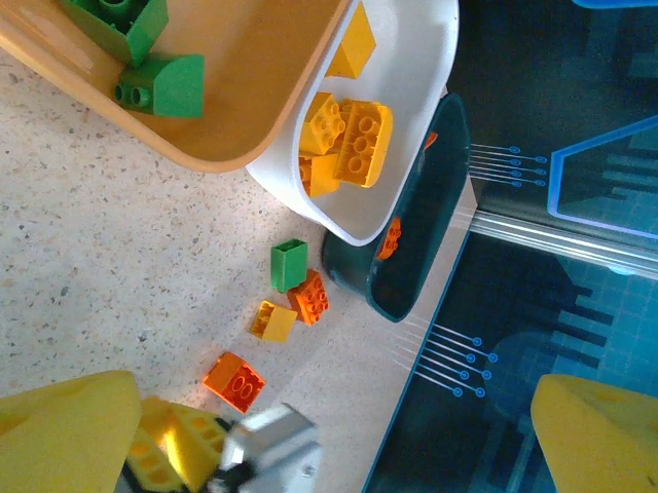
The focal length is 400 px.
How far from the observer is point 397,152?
14.74 inches

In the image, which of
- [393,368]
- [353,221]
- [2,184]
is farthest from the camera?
[393,368]

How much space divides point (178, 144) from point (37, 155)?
0.063 m

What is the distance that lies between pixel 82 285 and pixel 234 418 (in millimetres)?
209

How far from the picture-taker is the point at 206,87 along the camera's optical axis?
9.32 inches

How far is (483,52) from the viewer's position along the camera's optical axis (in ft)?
1.557

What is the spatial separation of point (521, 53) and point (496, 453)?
0.679 metres

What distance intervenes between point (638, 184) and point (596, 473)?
659 millimetres

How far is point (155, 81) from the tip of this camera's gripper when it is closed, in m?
0.168

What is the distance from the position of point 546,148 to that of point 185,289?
55.8 centimetres

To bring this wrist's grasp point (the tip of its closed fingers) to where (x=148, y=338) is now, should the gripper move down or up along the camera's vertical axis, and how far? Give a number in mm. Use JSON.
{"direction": "down", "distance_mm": 28}

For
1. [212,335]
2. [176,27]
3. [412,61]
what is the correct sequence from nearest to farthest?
[176,27], [212,335], [412,61]

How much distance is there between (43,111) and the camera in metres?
0.183

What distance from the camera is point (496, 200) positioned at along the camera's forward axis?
0.815 metres

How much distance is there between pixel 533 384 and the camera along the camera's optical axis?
75.6 cm

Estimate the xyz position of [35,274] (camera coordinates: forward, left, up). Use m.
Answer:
(0.199, 0.148, -0.015)

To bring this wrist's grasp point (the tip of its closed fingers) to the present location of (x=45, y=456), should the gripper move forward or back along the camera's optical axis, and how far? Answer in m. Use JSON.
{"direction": "back", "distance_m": 0.028}

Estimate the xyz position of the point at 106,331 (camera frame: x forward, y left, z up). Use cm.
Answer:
(23.9, 13.4, -5.1)

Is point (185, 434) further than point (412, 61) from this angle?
No

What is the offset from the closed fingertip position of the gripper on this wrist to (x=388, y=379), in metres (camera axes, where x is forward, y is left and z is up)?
(0.607, -0.102, -0.200)

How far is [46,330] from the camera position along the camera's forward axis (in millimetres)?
211

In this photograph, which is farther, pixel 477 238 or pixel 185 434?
pixel 477 238

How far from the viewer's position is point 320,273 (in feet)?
1.376

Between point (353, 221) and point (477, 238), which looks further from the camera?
point (477, 238)

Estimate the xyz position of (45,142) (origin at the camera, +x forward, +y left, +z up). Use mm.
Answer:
(187, 134, 49)

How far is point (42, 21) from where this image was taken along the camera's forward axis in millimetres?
171

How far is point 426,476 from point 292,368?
1.720ft
